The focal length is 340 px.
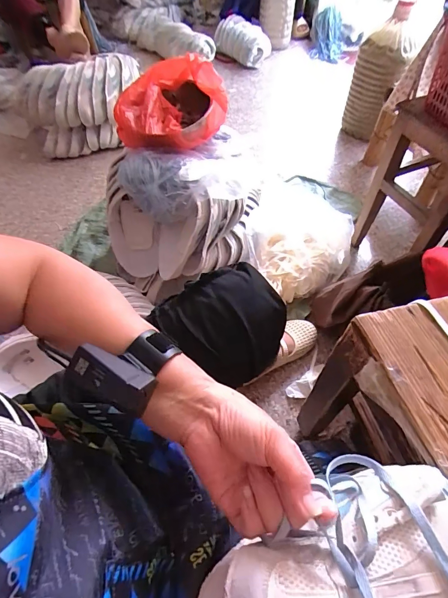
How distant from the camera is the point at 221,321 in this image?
1.189 feet

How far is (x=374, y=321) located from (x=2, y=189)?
52.61 inches

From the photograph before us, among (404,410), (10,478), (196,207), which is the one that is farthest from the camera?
(196,207)

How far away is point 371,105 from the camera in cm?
135.1

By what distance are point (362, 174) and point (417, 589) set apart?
126.2 centimetres

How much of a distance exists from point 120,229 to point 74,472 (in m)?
0.66

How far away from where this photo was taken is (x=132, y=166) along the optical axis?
2.510ft

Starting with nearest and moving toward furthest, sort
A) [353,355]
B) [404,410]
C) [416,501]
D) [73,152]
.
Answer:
[416,501] < [404,410] < [353,355] < [73,152]

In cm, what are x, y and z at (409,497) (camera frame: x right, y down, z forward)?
(13.9, 14.9, 25.3)

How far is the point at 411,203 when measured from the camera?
0.85m

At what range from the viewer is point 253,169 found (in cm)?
100.2

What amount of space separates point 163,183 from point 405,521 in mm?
701

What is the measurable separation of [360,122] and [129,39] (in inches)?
46.21

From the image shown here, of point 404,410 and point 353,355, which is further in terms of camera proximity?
point 353,355

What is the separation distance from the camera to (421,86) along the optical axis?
746mm

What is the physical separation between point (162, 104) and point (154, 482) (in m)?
0.81

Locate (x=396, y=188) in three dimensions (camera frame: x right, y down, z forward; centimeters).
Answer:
(43.9, -28.0, 85.6)

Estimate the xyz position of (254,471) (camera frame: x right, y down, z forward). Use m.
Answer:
(0.025, 0.139, 0.271)

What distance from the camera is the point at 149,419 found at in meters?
0.29

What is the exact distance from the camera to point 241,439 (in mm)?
264

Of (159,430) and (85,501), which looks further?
(159,430)

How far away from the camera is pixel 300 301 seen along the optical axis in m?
0.91

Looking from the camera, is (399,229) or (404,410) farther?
(399,229)
